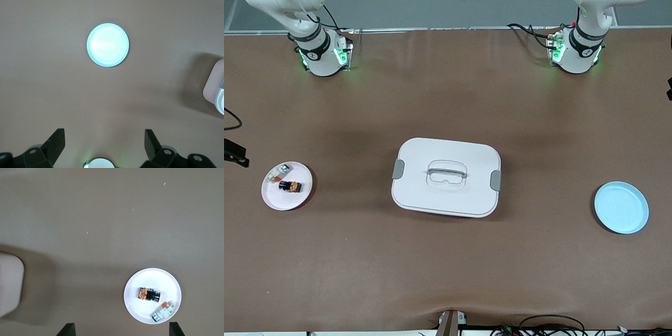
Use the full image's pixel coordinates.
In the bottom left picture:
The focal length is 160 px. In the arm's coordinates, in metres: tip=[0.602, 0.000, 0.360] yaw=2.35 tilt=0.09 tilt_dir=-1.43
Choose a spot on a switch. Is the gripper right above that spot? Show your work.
Switch: at (149, 295)
Spot straight below the gripper: (136, 278)
Error right in the image ≈ 0.041 m
Error up in the image ≈ -0.051 m
Image right, in the arm's axes = (cos(yaw), sin(yaw)) = (cos(2.35), sin(2.35)) = (-0.703, 0.711)
Image up, in the arm's axes = (-sin(yaw), cos(yaw)) = (-0.711, -0.703)
Move = error right × image right + error up × image up = 0.041 × (-0.703, 0.711) + (-0.051) × (-0.711, -0.703) = (0.007, 0.065) m
New position = tip + move = (0.602, 0.000) + (0.007, 0.065) = (0.609, 0.065) m
Distance to move = √(0.007² + 0.065²) = 0.065 m
Lined up (within 0.02 m)? 0.065 ≥ 0.02, so no
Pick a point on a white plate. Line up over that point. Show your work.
White plate: at (142, 310)
Spot straight below the gripper: (136, 278)
Error right in the image ≈ 0.018 m
Error up in the image ≈ -0.109 m
Image right, in the arm's axes = (cos(yaw), sin(yaw)) = (cos(2.35), sin(2.35)) = (-0.703, 0.711)
Image up, in the arm's axes = (-sin(yaw), cos(yaw)) = (-0.711, -0.703)
Move = error right × image right + error up × image up = 0.018 × (-0.703, 0.711) + (-0.109) × (-0.711, -0.703) = (0.065, 0.089) m
New position = tip + move = (0.602, 0.000) + (0.065, 0.089) = (0.667, 0.089) m
Distance to move = √(0.065² + 0.089²) = 0.110 m
Lined up before the move (within 0.02 m)? 0.110 ≥ 0.02, so no
